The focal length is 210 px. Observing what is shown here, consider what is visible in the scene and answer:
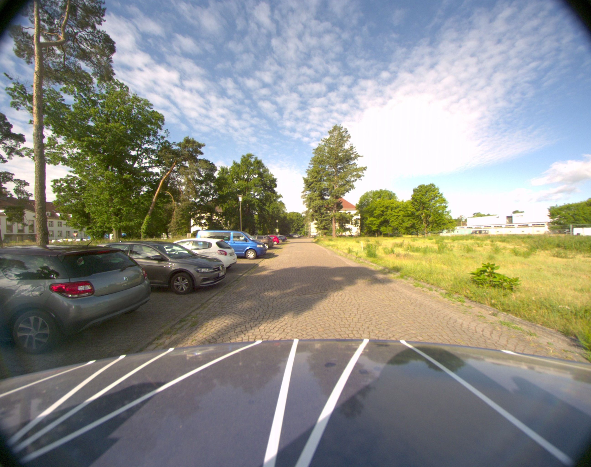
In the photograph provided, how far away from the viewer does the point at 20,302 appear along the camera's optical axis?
9.04 ft

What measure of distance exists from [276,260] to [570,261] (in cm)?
1486

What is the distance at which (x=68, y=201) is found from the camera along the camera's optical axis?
5182 cm

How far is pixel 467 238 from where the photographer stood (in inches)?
1267

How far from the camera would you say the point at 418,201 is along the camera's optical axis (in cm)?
4317

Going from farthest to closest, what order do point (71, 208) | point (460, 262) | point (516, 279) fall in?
point (71, 208) → point (460, 262) → point (516, 279)

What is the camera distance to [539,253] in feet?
41.9

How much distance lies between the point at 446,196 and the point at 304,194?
33.1 m

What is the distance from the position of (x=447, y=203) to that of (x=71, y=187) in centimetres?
8507

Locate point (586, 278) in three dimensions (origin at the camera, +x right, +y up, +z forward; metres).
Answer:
(9.47, -1.39, 6.78)

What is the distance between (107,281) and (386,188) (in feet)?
271

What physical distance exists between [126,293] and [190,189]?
134 feet

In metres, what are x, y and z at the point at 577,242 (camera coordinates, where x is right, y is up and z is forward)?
(17.19, -0.41, 12.70)

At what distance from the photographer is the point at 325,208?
54.0 meters

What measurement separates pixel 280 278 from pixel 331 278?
1.95 m

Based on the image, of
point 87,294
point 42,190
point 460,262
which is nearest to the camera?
point 87,294

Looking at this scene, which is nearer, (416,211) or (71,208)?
(416,211)

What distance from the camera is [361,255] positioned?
544 inches

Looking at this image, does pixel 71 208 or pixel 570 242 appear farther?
pixel 71 208

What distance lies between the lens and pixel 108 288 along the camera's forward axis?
3.34 meters

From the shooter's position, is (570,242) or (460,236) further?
(460,236)

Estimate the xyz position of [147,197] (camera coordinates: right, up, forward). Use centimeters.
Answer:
(-2645, 680, 3670)

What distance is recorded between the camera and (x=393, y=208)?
5437 cm
